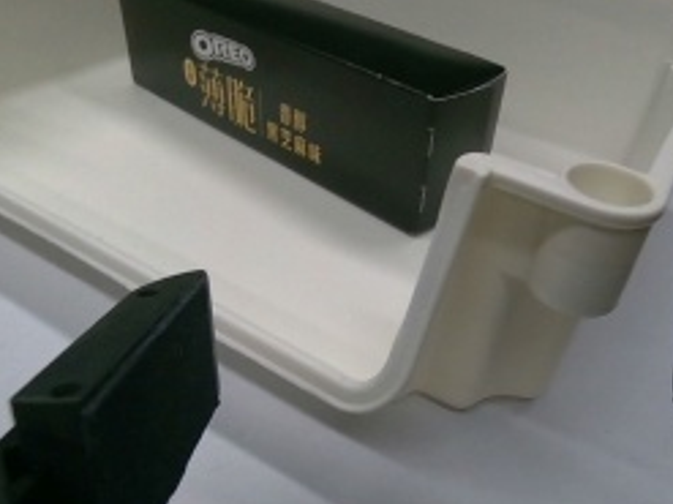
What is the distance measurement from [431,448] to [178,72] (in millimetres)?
212

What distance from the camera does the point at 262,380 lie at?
6.74 inches

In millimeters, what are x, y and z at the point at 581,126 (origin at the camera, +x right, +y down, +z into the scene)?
(118, -60, 274)

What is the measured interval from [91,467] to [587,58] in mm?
265

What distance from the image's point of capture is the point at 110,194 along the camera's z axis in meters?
0.240

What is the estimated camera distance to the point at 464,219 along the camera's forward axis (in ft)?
0.351

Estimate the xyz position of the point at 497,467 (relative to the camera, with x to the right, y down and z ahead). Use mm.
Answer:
(42, 56, 150)

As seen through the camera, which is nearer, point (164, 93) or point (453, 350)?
point (453, 350)

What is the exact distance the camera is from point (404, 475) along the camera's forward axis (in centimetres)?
14.8

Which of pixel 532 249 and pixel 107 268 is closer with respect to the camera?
pixel 532 249

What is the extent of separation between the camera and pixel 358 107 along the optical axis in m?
0.213

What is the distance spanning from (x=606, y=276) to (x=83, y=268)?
16.9 cm

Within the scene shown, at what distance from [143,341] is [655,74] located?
251mm

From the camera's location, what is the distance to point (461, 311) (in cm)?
13.5

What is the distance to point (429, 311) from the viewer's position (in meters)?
0.116

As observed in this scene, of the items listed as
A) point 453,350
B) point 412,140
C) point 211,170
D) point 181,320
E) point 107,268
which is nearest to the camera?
point 181,320

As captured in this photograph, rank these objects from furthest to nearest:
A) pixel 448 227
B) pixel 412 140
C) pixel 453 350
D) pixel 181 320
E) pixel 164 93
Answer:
pixel 164 93 → pixel 412 140 → pixel 453 350 → pixel 448 227 → pixel 181 320

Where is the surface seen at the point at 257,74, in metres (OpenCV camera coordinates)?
(-0.031, -0.072, 0.244)

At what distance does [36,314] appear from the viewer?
19.0 cm

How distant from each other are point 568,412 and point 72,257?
169mm

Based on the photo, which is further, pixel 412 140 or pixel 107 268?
pixel 412 140

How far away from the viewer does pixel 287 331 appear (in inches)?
7.27

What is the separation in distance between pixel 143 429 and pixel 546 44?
257 mm
